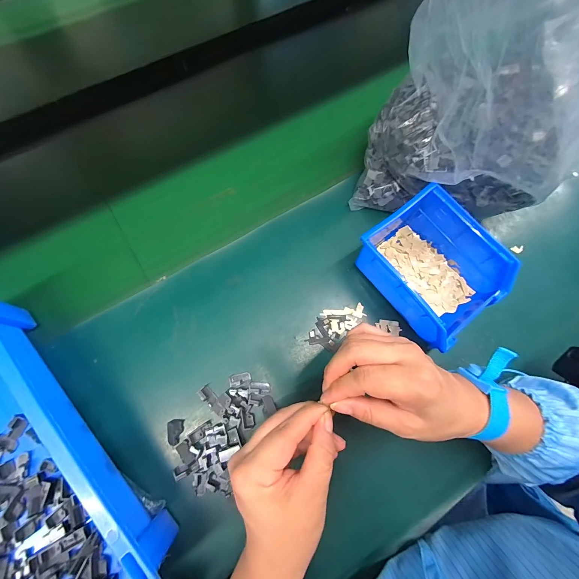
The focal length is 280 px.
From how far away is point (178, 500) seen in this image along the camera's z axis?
27.4 centimetres

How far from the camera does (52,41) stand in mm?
853

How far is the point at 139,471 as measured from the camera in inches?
10.75

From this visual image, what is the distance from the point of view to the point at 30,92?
0.91 m

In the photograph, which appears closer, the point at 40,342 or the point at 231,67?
the point at 40,342

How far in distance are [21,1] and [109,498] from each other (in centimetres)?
123.8

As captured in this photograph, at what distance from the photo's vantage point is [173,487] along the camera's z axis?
0.28 metres

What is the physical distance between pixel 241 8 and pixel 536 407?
101.8 centimetres

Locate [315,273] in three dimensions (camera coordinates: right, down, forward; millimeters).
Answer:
(31, -20, 336)

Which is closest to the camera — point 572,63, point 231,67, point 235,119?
point 572,63

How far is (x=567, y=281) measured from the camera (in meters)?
0.35

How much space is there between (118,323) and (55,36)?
109.6 centimetres

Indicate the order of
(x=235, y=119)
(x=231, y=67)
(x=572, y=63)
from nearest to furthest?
1. (x=572, y=63)
2. (x=231, y=67)
3. (x=235, y=119)

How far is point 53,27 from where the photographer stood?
2.710ft

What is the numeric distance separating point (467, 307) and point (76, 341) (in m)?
0.43

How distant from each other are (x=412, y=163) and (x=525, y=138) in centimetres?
10.3

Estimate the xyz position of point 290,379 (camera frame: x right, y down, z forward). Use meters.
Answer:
(0.001, 0.097, 0.300)

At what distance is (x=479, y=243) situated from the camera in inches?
11.27

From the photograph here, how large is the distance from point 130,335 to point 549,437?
1.297ft

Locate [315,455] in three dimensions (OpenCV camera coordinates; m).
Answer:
(0.018, 0.113, 0.192)

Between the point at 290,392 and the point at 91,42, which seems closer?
the point at 290,392

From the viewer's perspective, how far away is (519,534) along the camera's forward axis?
0.713 feet

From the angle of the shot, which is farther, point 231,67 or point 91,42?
point 91,42
